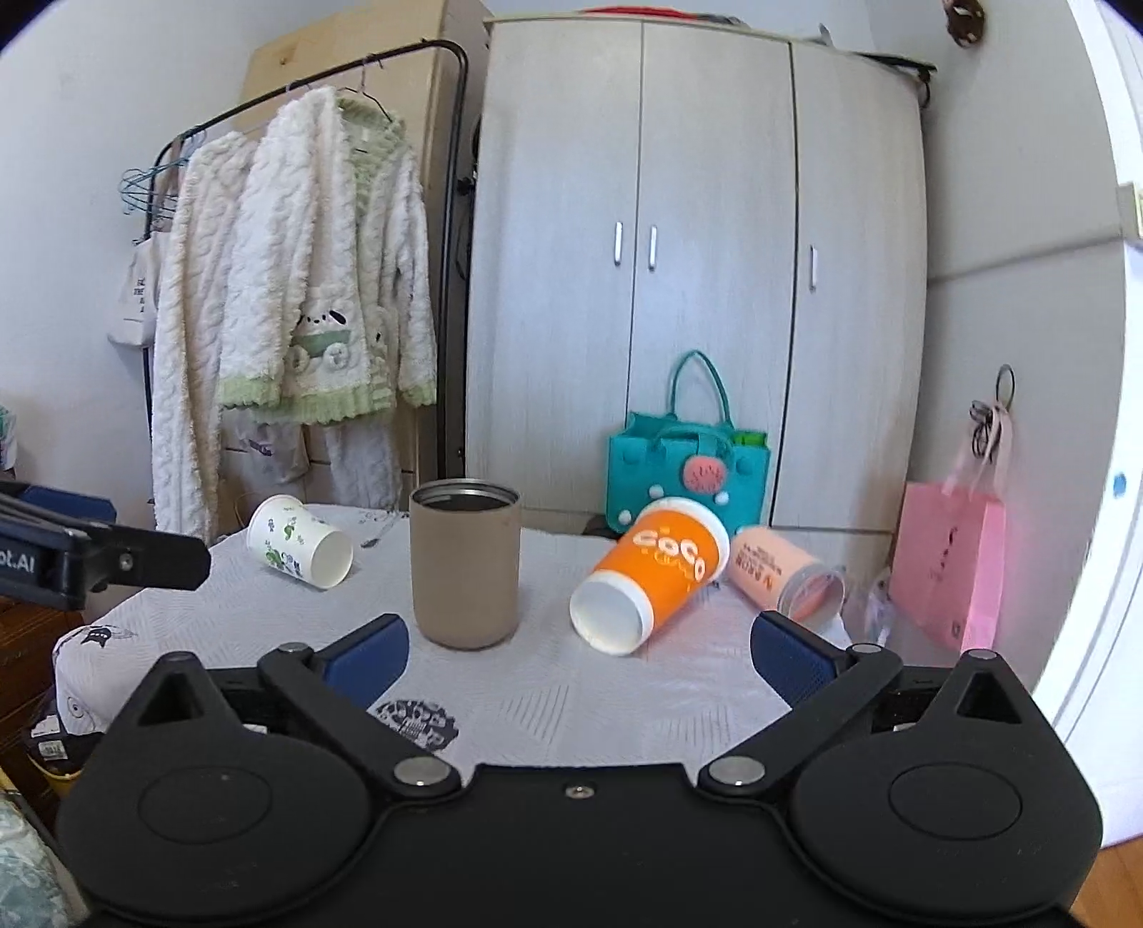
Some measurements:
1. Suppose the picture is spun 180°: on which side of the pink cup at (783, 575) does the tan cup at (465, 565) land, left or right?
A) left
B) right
B
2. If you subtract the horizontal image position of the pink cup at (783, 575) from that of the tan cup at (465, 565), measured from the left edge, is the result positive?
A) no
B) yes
A
